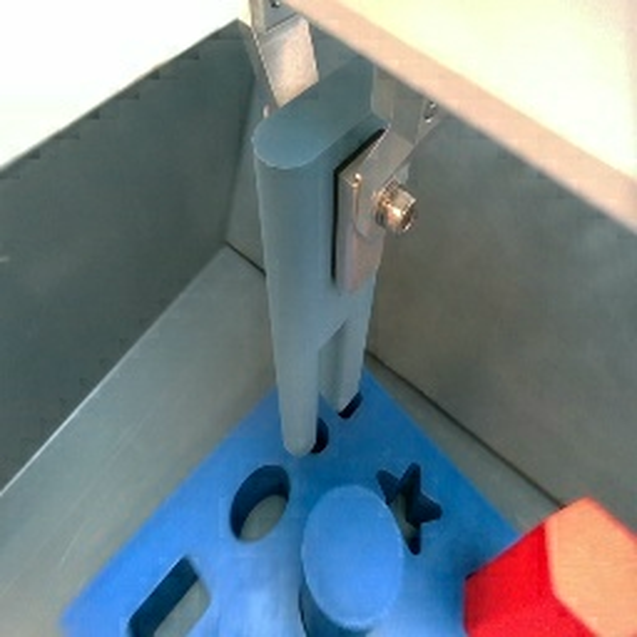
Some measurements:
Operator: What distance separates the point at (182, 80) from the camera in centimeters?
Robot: Approx. 34.2 cm.
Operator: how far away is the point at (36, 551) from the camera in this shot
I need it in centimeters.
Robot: Approx. 28.6 cm.
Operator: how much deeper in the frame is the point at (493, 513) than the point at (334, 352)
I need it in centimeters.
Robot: Approx. 6.1 cm.
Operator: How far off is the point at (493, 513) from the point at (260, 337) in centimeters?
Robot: Approx. 22.7 cm.
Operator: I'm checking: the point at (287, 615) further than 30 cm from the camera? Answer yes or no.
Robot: No.
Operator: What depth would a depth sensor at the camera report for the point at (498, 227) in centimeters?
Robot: Approx. 31.0 cm.
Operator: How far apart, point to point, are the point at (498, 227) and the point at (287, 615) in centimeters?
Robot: Approx. 26.3 cm.
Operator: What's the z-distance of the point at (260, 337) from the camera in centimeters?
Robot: Approx. 37.9 cm.
